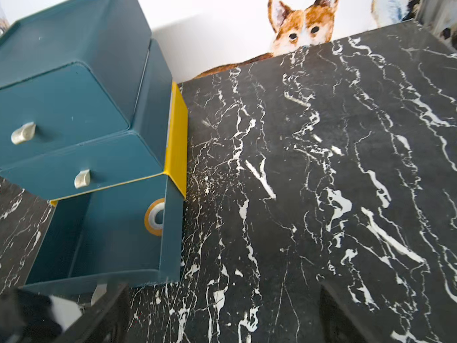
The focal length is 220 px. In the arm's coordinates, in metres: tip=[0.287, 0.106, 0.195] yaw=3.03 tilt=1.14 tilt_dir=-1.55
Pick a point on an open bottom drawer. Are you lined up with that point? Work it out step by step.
Open bottom drawer: at (109, 237)
Spot straight below the gripper: (272, 329)
Error right in the image ~ -0.239 m
Error up in the image ~ 0.113 m
Image right, in the arm's axes = (cos(yaw), sin(yaw)) = (cos(3.03), sin(3.03)) = (-0.994, 0.111)
Image up, in the arm's axes = (-sin(yaw), cos(yaw)) = (-0.111, -0.994)
Move = error right * image right + error up * image up = -0.239 * (-0.994, 0.111) + 0.113 * (-0.111, -0.994) = (0.225, -0.139) m
Goal = tip + move = (0.287, 0.106) + (0.225, -0.139) = (0.512, -0.033) m
Length of the move = sqrt(0.225**2 + (-0.139)**2) = 0.264 m
Lined up (within 0.02 m)? 0.264 >= 0.02, so no
